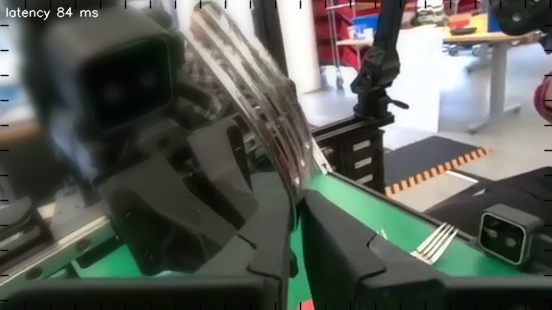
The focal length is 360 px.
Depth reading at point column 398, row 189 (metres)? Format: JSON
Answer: {"value_m": 2.14}
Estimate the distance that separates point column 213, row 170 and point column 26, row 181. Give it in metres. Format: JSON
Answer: {"value_m": 1.73}
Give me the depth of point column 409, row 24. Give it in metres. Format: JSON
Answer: {"value_m": 3.22}
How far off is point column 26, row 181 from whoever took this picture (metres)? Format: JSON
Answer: {"value_m": 1.52}
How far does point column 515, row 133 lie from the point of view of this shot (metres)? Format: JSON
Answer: {"value_m": 2.61}
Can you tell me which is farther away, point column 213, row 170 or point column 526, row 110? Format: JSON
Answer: {"value": "point column 526, row 110"}
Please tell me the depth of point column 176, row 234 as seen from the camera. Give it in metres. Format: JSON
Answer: {"value_m": 0.16}
